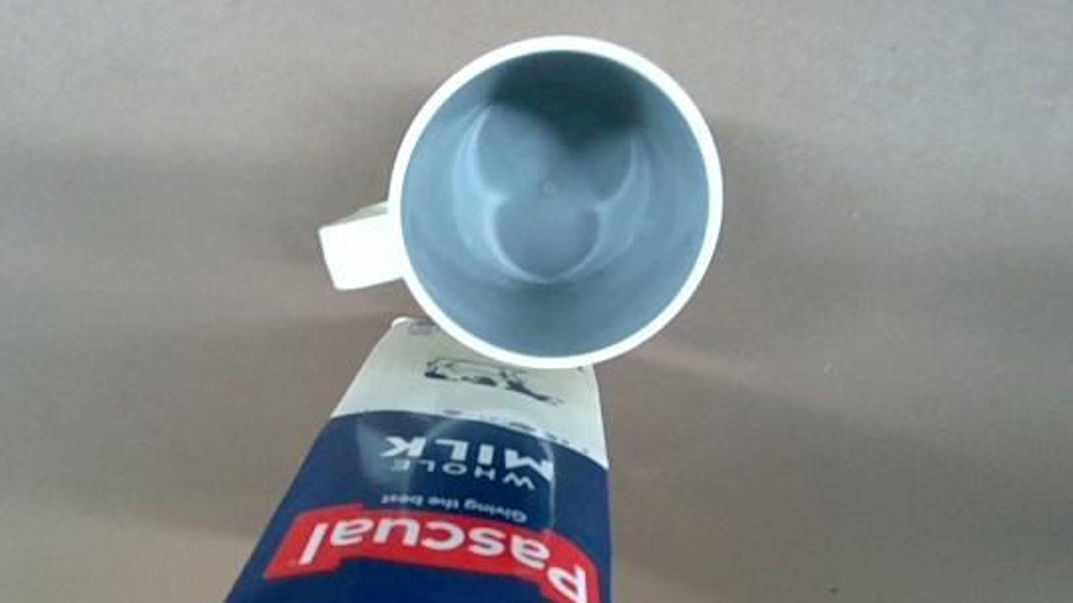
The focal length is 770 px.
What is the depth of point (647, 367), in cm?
30.1
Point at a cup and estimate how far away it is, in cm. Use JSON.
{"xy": [546, 221], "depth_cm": 28.6}
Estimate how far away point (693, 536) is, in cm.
32.3
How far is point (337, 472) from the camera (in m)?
0.15
